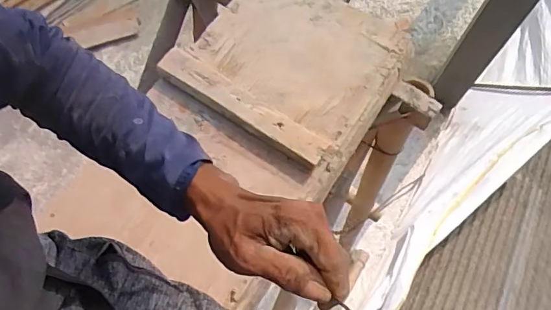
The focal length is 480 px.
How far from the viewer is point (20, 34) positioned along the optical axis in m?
0.382

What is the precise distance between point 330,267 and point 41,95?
28.2 cm

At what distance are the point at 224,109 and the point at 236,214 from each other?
0.411 metres

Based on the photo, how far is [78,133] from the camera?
423 millimetres

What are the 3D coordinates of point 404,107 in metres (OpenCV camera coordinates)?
(0.236, -0.087, 0.878)

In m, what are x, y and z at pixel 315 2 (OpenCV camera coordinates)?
(0.073, -0.279, 0.877)

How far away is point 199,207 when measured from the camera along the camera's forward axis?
0.380m

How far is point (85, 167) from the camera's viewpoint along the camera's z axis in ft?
2.327

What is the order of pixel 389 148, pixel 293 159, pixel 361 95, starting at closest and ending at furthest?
pixel 293 159
pixel 361 95
pixel 389 148

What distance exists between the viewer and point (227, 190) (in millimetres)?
382

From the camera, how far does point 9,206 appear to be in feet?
1.551

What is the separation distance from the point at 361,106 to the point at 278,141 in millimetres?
165

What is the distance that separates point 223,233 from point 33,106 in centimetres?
22.0

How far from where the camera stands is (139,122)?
1.337ft

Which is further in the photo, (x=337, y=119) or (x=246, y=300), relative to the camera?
(x=337, y=119)

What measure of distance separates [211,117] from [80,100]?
0.366 m

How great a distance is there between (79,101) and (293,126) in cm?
37.4

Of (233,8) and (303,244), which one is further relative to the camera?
(233,8)

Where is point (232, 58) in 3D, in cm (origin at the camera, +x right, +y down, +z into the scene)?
(-7.3, -16.3, 81.4)

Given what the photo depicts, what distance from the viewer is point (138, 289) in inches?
21.42

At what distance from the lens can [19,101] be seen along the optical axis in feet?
1.418

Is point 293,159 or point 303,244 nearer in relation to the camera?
point 303,244

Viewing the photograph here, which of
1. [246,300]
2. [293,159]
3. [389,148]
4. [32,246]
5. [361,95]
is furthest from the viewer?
[389,148]
